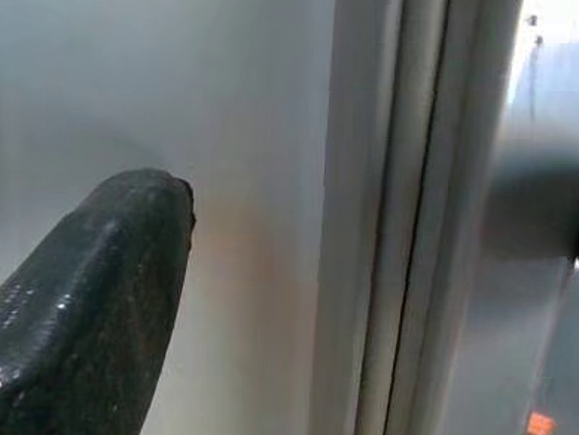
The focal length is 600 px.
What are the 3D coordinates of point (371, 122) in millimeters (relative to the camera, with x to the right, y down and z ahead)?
(12, -14, 87)

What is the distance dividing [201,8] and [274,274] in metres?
0.05

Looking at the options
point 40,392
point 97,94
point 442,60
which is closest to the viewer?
point 40,392

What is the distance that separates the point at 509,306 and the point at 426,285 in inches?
0.95

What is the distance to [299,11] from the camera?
3.35 inches

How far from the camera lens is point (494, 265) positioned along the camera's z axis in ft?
0.37

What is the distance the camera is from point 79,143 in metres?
0.10

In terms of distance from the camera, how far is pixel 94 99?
0.357ft

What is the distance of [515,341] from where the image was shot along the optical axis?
3.87 inches

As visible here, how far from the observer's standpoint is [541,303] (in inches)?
3.91

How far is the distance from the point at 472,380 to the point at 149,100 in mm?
71

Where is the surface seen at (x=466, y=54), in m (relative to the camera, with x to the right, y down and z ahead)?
(0.024, -0.022, 0.077)

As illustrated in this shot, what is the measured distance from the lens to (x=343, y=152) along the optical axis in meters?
0.09

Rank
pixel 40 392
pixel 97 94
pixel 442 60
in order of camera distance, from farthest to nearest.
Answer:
pixel 97 94 > pixel 442 60 > pixel 40 392

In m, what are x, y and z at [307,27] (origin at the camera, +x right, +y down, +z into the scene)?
(0.003, -0.028, 0.086)

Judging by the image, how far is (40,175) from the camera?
0.11 meters

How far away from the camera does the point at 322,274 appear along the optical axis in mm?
119

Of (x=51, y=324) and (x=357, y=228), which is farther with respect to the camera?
(x=357, y=228)

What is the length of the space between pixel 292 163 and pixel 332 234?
0.01 meters

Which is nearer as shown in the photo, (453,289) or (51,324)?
(51,324)

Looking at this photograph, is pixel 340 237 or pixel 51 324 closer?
pixel 51 324
